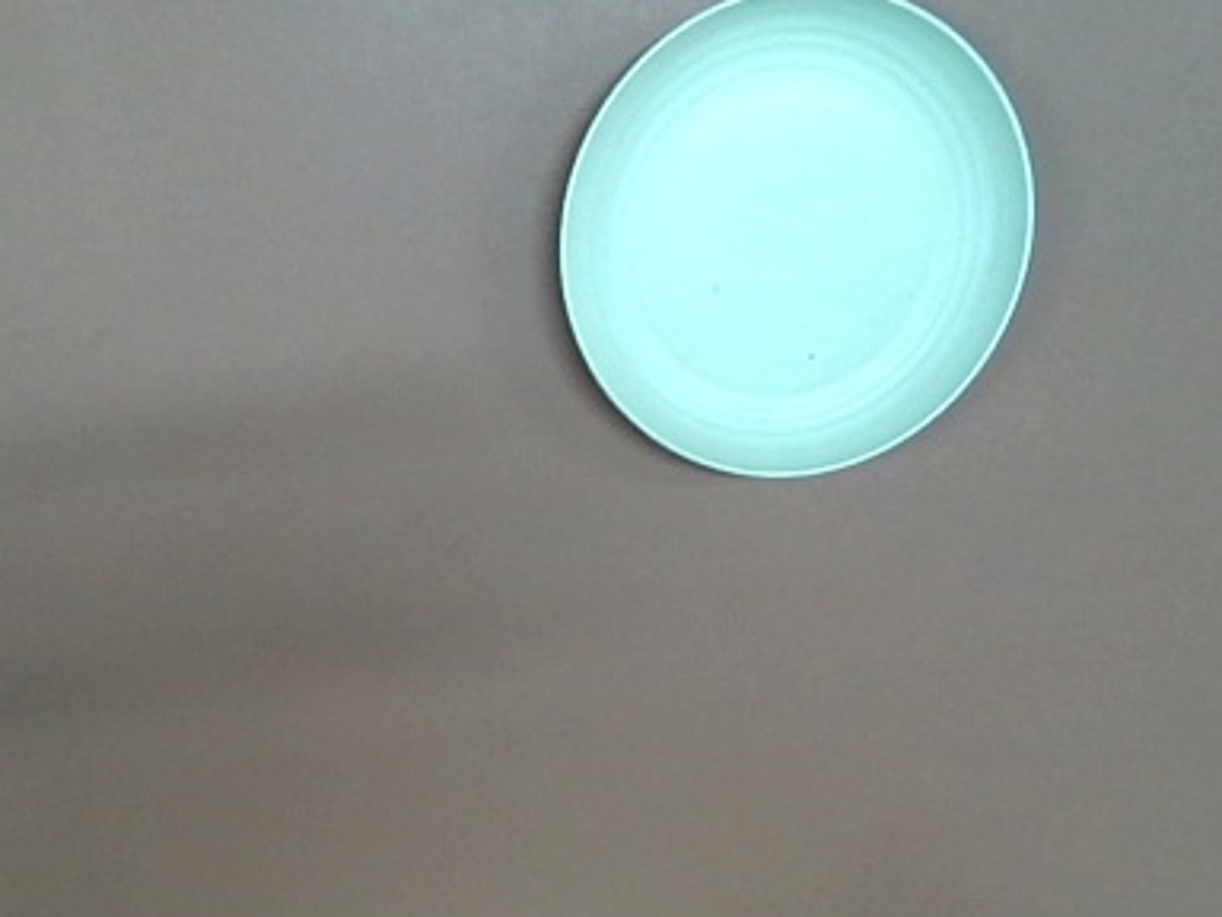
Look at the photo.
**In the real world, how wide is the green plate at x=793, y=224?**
22.6 cm

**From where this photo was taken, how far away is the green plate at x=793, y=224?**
58.6 cm

